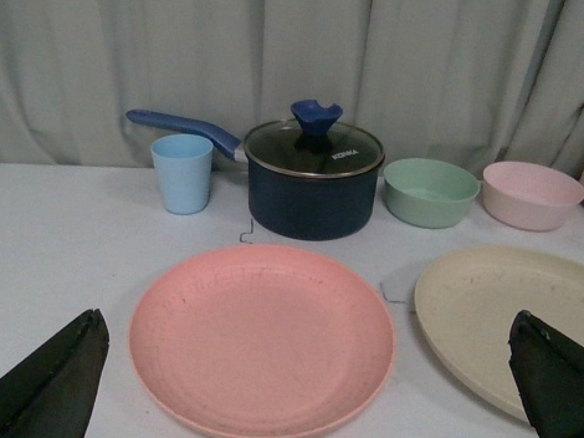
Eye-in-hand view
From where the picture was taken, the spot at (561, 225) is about 64.7 cm away.
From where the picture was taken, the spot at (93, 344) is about 9.1 cm away.
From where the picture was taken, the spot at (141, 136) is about 68.0 cm away.
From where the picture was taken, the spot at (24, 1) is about 56.4 cm away.
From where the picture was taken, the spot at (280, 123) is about 63.8 cm away.
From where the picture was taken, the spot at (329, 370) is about 42.0 cm away.
